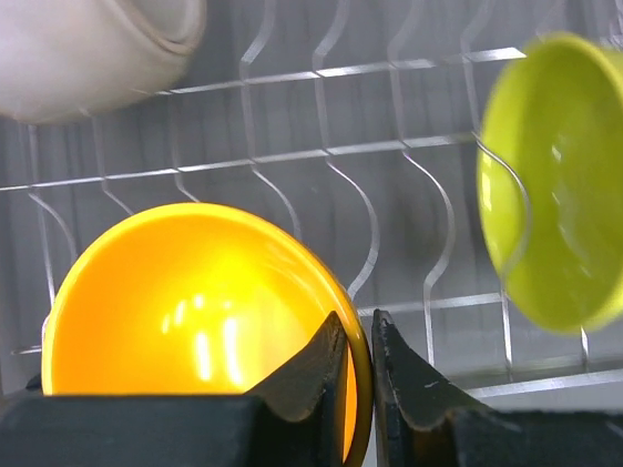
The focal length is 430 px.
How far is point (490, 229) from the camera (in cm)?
22.5
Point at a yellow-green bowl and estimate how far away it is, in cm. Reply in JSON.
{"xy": [599, 127], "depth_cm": 16.9}
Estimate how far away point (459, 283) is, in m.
0.258
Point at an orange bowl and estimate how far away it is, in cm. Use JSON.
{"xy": [194, 298], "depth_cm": 15.8}
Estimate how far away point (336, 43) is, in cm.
26.4
